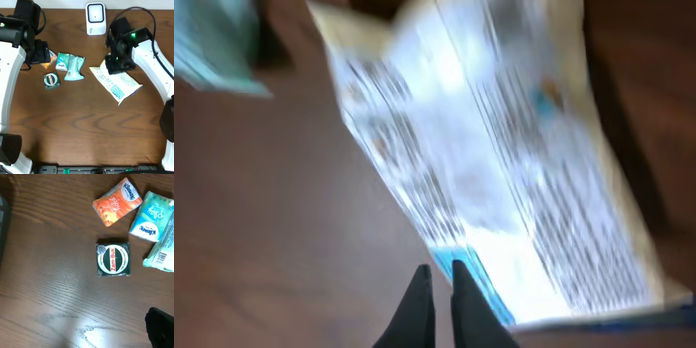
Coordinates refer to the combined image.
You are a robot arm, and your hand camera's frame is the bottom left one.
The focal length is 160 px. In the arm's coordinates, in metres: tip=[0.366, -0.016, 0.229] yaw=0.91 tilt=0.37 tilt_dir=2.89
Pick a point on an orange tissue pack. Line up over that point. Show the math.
Orange tissue pack: at (117, 202)
Where the gripper would land: (85, 263)
Offset right in the image ≈ 0.053 m
Offset up in the image ≈ 0.114 m
Image right, in the arm's axes = (cos(yaw), sin(yaw)) = (cos(0.91), sin(0.91)) = (0.614, 0.790)
Image up, in the arm's axes = (-sin(yaw), cos(yaw)) = (-0.790, 0.614)
Move = offset right × image right + offset up × image up = 0.053 × (0.614, 0.790) + 0.114 × (-0.790, 0.614) = (-0.058, 0.112) m
New position = tip + move = (0.366, -0.016) + (-0.058, 0.112) = (0.308, 0.096) m
Distance to move = √((-0.058)² + 0.112²) = 0.126 m
Already lined up (within 0.02 m)? 0.126 ≥ 0.02, so no
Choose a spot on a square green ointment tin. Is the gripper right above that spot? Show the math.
Square green ointment tin: at (113, 259)
Where the gripper would land: (85, 263)
Offset right in the image ≈ 0.052 m
Offset up in the image ≈ 0.013 m
Image right, in the arm's axes = (cos(yaw), sin(yaw)) = (cos(0.91), sin(0.91)) = (0.614, 0.790)
Image up, in the arm's axes = (-sin(yaw), cos(yaw)) = (-0.790, 0.614)
Move = offset right × image right + offset up × image up = 0.052 × (0.614, 0.790) + 0.013 × (-0.790, 0.614) = (0.022, 0.049) m
New position = tip + move = (0.366, -0.016) + (0.022, 0.049) = (0.388, 0.033) m
Distance to move = √(0.022² + 0.049²) = 0.054 m
Lined up (within 0.02 m)? 0.054 ≥ 0.02, so no
